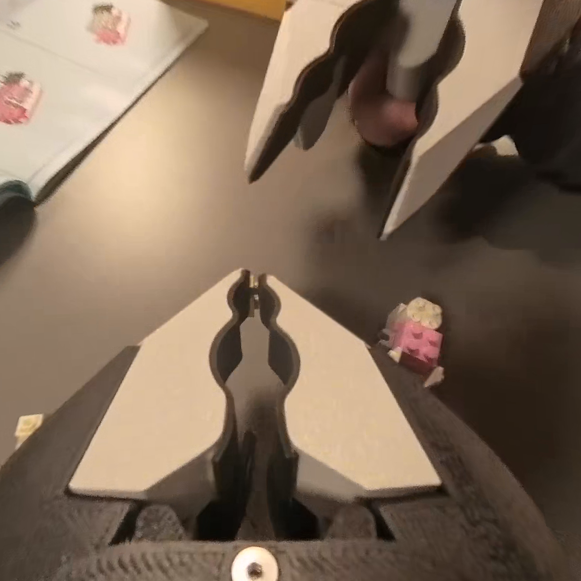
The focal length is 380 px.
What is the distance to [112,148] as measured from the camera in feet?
0.701

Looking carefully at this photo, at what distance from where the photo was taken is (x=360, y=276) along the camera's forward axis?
21.0 centimetres

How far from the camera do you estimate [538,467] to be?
17.9 cm

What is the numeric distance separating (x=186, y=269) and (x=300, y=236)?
6.6cm

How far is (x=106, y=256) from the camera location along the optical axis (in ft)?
0.592

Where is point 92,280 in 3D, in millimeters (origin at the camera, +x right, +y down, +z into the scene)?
(-94, -4, 172)

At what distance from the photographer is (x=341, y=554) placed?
5.1 centimetres

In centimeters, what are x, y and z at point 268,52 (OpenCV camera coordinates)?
(-1.9, -17.3, 29.1)

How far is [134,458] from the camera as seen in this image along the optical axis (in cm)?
6.5

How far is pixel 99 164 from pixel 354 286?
154 millimetres

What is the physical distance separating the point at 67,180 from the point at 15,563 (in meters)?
0.194

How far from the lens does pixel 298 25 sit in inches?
5.53

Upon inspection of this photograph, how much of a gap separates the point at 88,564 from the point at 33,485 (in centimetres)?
2.1

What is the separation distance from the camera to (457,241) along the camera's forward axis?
0.239 m

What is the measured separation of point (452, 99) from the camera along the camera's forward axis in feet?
0.418

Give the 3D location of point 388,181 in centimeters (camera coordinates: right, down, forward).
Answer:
(6.0, -6.8, 25.2)
